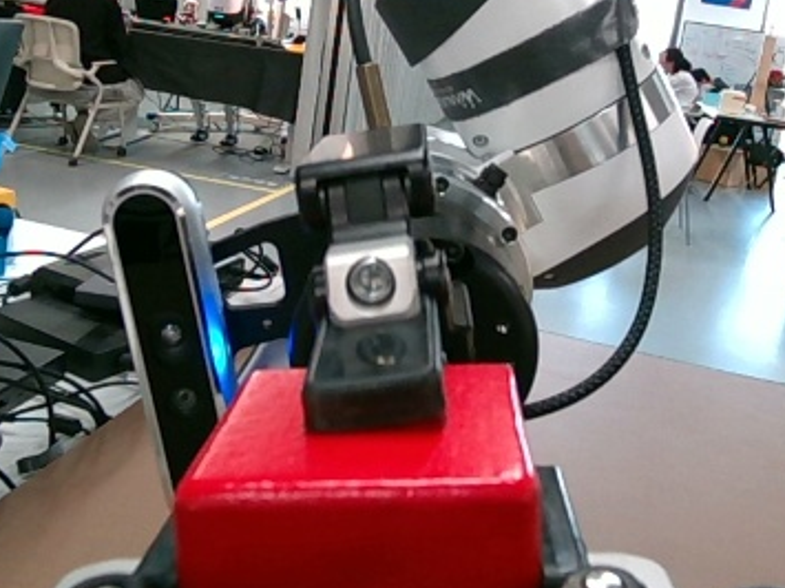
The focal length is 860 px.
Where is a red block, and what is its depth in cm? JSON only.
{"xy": [361, 567], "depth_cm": 11.0}
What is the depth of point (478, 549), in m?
0.111
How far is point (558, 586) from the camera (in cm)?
12.0
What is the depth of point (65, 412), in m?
0.881
